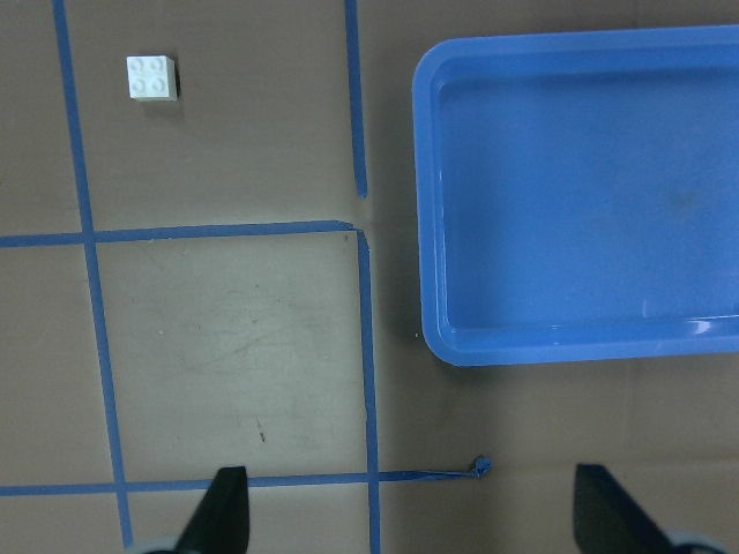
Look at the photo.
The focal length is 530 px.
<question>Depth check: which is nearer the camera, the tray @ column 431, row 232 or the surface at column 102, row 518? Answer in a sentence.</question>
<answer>Between the surface at column 102, row 518 and the tray @ column 431, row 232, the nearer to the camera turns out to be the tray @ column 431, row 232.</answer>
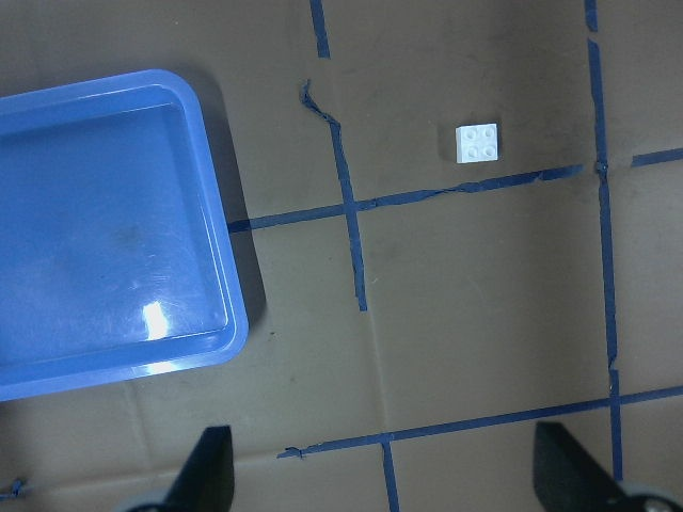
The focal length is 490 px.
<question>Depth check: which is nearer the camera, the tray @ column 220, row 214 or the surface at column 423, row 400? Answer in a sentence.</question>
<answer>Between the surface at column 423, row 400 and the tray @ column 220, row 214, the nearer to the camera turns out to be the tray @ column 220, row 214.</answer>
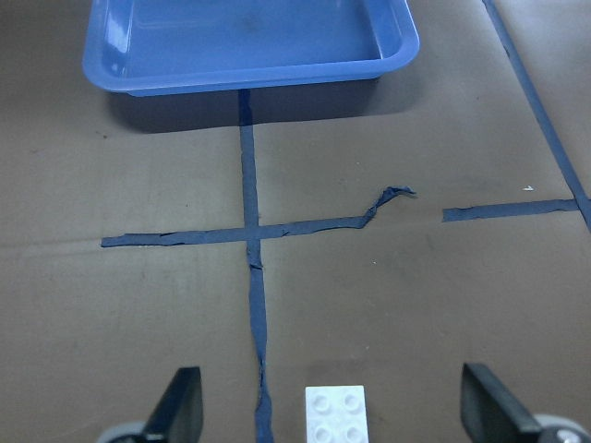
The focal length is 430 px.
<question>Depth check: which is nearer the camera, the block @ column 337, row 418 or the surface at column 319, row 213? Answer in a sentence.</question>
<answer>Between the surface at column 319, row 213 and the block @ column 337, row 418, the nearer to the camera turns out to be the block @ column 337, row 418.</answer>
